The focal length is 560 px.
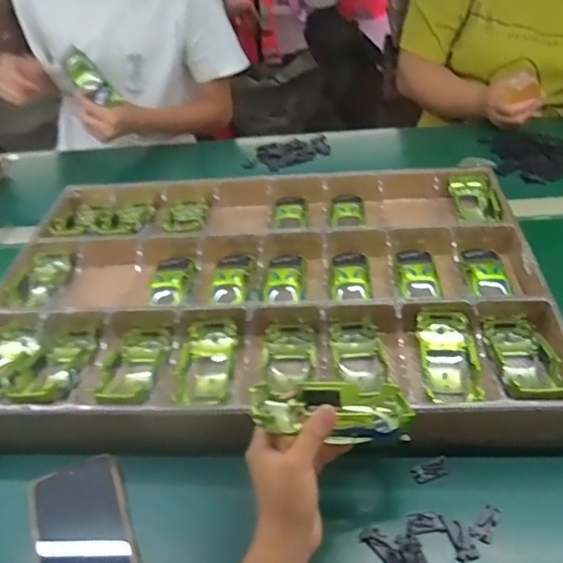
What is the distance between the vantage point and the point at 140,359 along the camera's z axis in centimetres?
62.1

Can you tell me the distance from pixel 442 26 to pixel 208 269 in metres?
0.756

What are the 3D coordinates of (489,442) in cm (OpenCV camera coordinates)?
(18.9, 14.7, 49.7)

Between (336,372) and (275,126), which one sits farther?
(275,126)

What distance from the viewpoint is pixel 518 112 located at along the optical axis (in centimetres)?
96.9

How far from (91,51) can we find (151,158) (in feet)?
0.739

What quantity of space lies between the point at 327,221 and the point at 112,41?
639mm

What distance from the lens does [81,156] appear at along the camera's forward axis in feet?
3.927

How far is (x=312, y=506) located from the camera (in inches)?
15.74

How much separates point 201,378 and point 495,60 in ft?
2.985

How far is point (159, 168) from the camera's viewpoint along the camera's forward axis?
1.239 m

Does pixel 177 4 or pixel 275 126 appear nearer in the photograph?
pixel 177 4

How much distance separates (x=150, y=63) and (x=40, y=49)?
0.762ft

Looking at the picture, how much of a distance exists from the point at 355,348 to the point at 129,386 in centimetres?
24.7

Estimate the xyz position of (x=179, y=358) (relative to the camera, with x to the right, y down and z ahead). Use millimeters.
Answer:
(-106, 81, 580)

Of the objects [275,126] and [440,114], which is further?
[275,126]

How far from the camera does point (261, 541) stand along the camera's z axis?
0.380 metres

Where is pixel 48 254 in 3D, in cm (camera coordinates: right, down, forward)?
(-31.7, -3.6, 76.3)

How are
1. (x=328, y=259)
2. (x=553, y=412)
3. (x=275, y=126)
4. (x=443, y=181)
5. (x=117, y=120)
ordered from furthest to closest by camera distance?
(x=275, y=126)
(x=117, y=120)
(x=443, y=181)
(x=328, y=259)
(x=553, y=412)

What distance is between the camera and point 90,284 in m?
0.745

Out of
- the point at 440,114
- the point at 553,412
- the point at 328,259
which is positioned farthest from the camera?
the point at 440,114

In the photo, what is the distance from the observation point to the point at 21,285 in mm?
727

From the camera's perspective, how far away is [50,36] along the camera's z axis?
111.1 centimetres
